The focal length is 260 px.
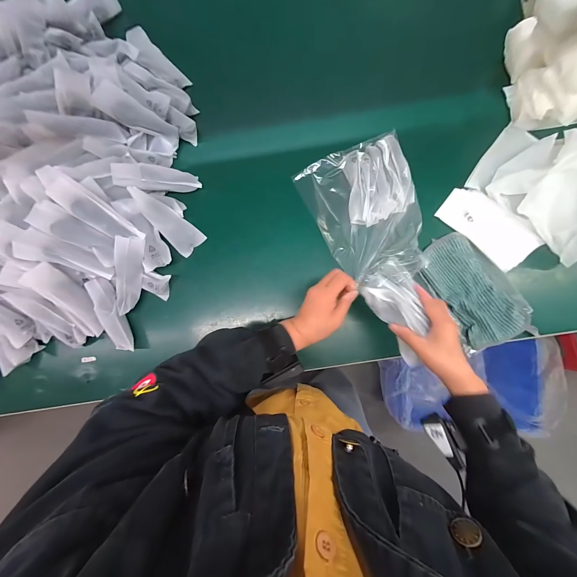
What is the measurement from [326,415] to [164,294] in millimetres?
391

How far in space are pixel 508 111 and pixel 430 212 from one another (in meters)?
0.259

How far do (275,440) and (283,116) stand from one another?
2.133 feet

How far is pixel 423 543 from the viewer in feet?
0.574

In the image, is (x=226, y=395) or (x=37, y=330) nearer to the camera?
(x=226, y=395)

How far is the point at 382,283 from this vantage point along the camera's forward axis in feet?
1.321

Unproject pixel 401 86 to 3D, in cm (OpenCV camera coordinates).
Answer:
(25.0, -44.4, 57.6)

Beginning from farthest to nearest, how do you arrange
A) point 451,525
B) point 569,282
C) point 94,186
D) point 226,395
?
point 569,282, point 94,186, point 226,395, point 451,525

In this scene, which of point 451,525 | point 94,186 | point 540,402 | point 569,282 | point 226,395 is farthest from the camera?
point 540,402

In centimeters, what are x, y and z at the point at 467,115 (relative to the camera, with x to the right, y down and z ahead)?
(37.6, -36.2, 54.7)

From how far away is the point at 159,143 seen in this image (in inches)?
21.16

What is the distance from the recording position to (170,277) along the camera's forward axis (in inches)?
21.10

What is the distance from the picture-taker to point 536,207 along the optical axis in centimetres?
48.3

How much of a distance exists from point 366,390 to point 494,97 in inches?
43.41

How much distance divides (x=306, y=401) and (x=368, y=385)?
94.4 centimetres

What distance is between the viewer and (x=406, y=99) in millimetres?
581

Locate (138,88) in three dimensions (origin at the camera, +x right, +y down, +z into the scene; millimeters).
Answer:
(-303, -403, 529)

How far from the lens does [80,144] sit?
47.7cm

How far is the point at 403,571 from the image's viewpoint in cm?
13.4

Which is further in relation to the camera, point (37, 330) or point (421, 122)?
point (421, 122)

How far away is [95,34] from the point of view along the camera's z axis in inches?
22.07

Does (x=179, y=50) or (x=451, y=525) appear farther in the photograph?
(x=179, y=50)

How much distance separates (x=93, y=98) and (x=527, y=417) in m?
1.665
